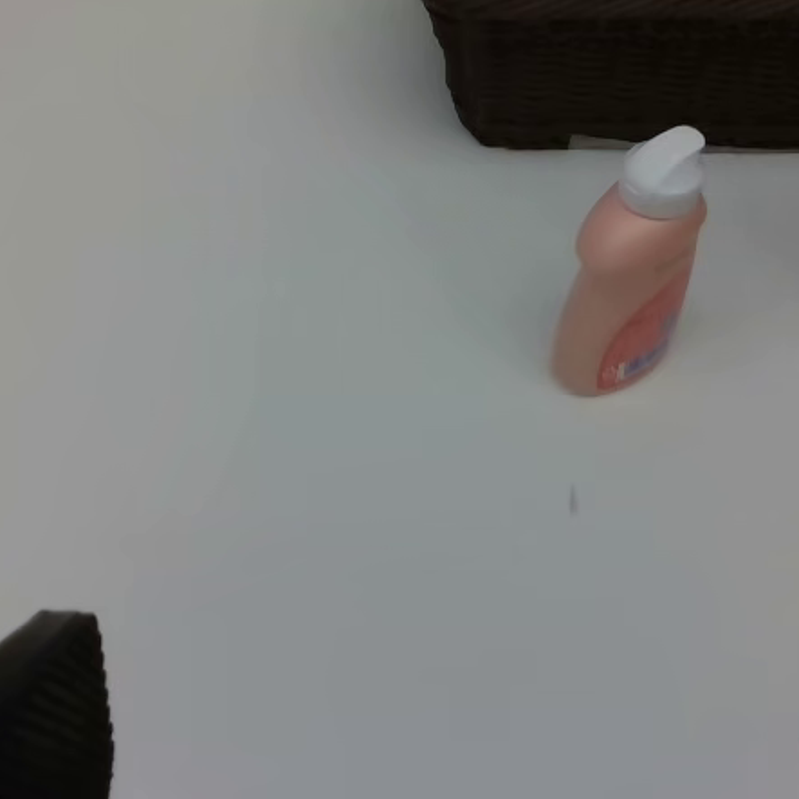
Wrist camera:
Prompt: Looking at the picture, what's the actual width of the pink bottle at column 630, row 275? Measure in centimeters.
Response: Around 4.8 cm, I'd say.

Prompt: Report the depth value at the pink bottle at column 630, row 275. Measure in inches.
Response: It's about 16.1 in away.

